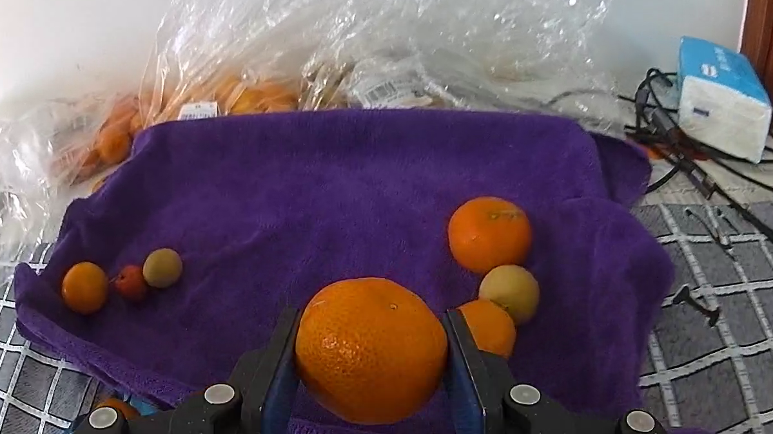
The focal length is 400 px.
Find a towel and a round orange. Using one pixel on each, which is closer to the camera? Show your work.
Towel: at (273, 208), depth ≈ 25.3 cm
Round orange: at (369, 339), depth ≈ 9.1 cm
Comparison: 9.1 < 25.3
Answer: round orange
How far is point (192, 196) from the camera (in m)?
0.277
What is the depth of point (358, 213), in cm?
23.7
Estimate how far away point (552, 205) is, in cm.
21.3
